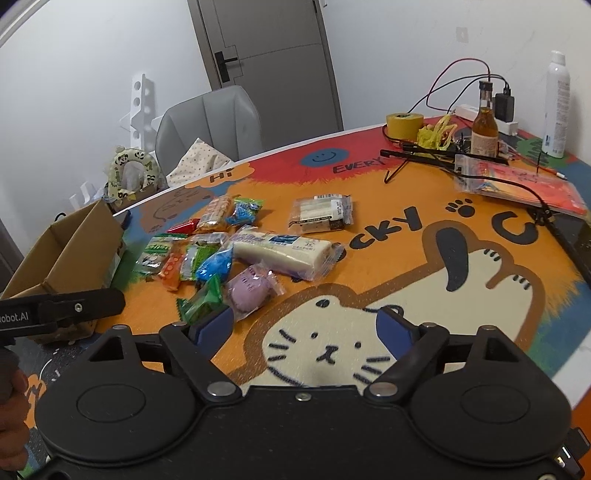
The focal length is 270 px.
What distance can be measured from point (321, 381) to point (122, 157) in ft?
5.734

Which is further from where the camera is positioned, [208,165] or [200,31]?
[200,31]

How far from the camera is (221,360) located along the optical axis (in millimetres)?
214

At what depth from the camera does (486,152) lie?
0.371 meters

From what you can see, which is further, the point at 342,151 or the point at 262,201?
the point at 342,151

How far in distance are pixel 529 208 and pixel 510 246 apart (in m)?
0.099

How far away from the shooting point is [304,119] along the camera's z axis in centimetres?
189.7

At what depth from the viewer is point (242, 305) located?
23.5 cm

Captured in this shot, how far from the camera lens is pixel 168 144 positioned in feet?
3.206

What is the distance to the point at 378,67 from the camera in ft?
3.731

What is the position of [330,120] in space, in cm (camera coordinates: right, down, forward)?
(19.9, -93.4, 194.2)

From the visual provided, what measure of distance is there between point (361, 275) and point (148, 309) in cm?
24.1

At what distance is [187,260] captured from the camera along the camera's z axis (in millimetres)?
292

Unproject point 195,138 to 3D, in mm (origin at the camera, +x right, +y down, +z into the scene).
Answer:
(-448, -437, 1027)

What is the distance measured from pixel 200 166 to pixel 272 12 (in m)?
1.330

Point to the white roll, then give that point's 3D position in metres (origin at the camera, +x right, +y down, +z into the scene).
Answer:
[284, 251], at (-0.018, 0.008, 0.267)

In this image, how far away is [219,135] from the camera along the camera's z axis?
104.1cm

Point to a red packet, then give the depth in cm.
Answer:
(525, 181), 28.9 cm

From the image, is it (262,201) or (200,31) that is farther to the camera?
(200,31)

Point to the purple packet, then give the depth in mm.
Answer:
[249,290], 240 mm
